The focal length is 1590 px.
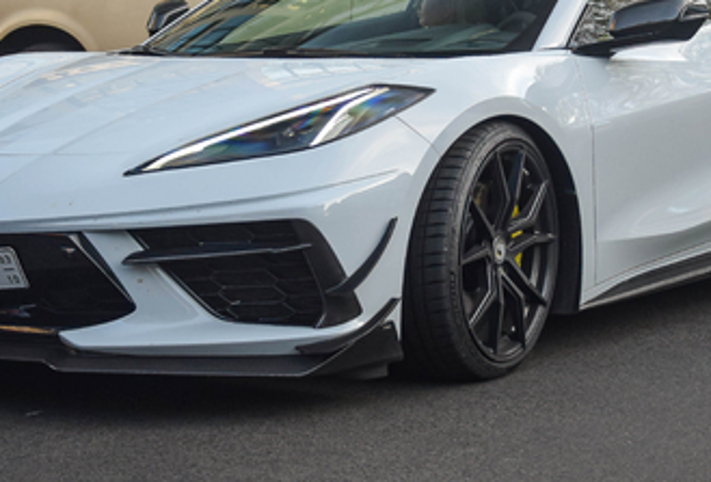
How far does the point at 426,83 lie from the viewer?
407cm

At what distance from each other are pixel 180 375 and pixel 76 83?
1.02 meters

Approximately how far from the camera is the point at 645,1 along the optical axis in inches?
176

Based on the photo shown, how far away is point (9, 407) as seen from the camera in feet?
12.9

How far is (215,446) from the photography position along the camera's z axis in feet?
11.8

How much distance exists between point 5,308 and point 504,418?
122 cm

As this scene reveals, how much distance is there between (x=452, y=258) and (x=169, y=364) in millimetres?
737

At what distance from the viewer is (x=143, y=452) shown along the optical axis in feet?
11.7

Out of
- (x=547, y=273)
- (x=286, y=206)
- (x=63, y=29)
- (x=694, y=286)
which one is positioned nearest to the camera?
(x=286, y=206)

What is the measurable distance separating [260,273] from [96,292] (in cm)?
39

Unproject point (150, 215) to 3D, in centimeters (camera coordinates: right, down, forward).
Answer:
(-47, -6, 368)

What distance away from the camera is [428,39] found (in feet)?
14.9

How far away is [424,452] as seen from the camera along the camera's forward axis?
11.6ft

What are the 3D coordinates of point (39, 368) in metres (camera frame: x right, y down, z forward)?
(-0.84, 0.34, 4.30)

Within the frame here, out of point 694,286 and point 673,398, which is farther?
point 694,286

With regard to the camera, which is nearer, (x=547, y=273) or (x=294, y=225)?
(x=294, y=225)

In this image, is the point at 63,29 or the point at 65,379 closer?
the point at 65,379

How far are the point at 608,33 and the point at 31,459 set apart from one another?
2.18m

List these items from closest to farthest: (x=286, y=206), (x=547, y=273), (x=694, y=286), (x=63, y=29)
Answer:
(x=286, y=206), (x=547, y=273), (x=694, y=286), (x=63, y=29)

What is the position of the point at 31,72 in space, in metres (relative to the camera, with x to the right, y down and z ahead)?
(-0.99, -0.52, 4.86)

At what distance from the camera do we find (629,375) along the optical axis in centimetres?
425

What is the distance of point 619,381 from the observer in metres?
4.18

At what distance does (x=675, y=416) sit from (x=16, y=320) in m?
1.59
